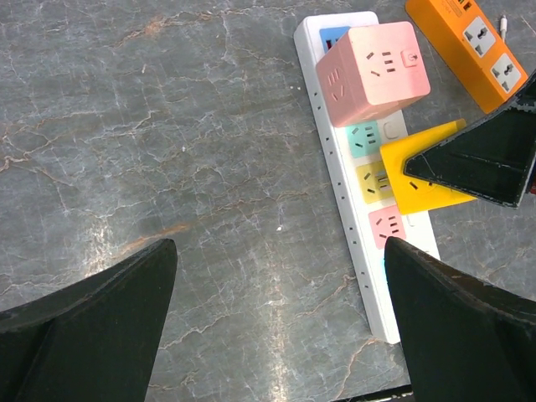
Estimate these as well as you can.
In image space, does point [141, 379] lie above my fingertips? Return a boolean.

false

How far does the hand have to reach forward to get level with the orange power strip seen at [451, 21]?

about 11.7 inches

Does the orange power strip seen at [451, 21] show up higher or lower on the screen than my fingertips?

higher

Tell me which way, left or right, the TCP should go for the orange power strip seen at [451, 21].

right

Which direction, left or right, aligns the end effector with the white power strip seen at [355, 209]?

right

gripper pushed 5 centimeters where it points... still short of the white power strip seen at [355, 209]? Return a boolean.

true

